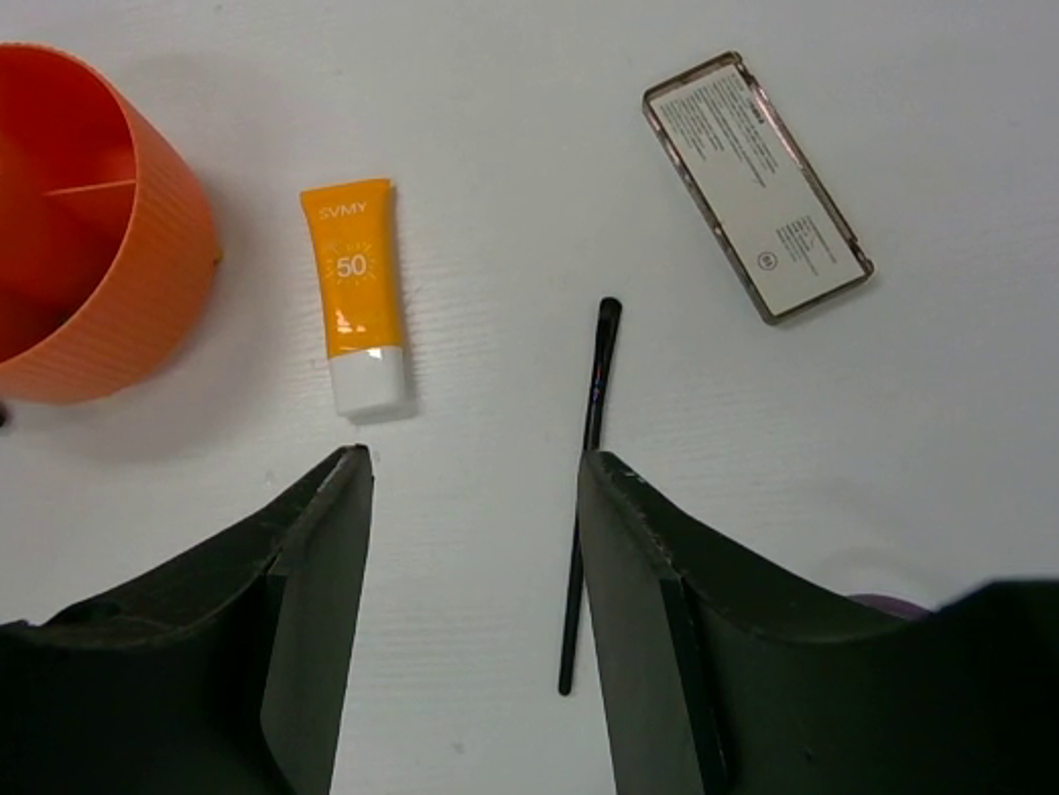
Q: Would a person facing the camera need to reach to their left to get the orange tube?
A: no
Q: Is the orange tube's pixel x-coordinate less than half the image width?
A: yes
